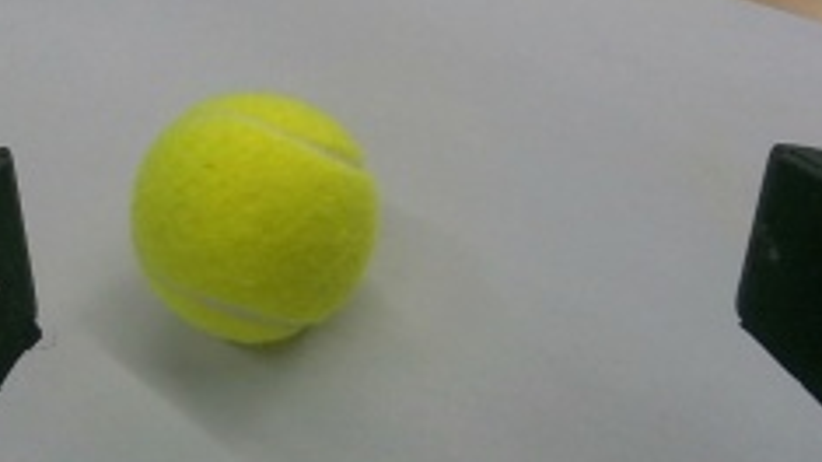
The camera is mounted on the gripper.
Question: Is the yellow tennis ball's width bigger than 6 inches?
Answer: no

